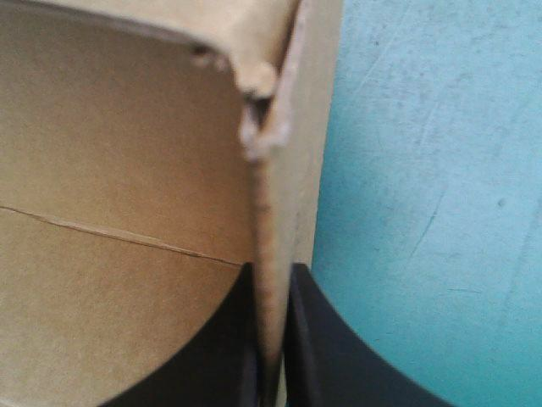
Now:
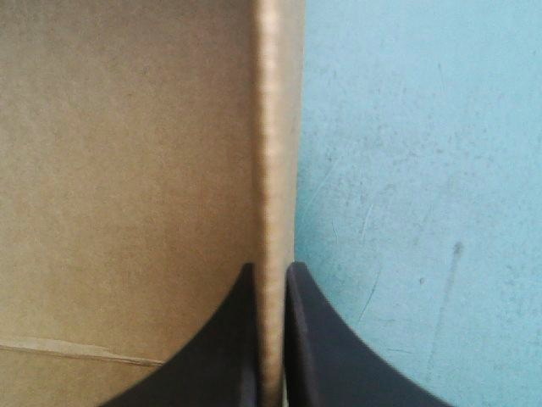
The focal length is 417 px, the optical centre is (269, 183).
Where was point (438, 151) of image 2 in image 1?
[539, 18]
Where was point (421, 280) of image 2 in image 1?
[500, 202]
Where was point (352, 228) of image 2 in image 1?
[407, 138]
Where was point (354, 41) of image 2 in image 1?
out of view
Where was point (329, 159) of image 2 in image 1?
[375, 42]
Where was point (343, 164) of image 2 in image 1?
[395, 48]
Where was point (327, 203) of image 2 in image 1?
[372, 105]
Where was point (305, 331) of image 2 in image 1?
on the gripper
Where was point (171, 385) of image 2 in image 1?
on the gripper
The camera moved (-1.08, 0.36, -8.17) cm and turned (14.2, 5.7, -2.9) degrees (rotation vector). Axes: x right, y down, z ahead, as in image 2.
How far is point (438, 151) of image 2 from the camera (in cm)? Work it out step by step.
Match in image 1: (539, 18)
Lens distortion: small
With the camera's turn undone = (539, 18) rotated by (-14.2, -5.7, 2.9) degrees = (475, 146)
Shift in x = 475 - 438 = 37 px
Pixels from centre = 475 - 269 = 206 px
Depth = (focal length · move right - pixels from centre · move ahead) / shift = (417 · (-1.08) - 206 · (-8.17)) / 37 = (-450.36 - (-1683.02)) / 37 = 1232.66 / 37 = 33.3 cm
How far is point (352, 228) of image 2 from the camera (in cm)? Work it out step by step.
Match in image 1: (407, 138)
Lens distortion: small
With the camera's turn undone = (407, 138) rotated by (-14.2, -5.7, 2.9) degrees = (362, 248)
Shift in y = 248 - 228 = 20 px
Pixels from centre = 248 - 183 = 65 px
Depth = (focal length · move down - pixels from centre · move ahead) / shift = (417 · 0.36 - 65 · (-8.17)) / 20 = (150.12 - (-531.05)) / 20 = 681.17 / 20 = 34.1 cm
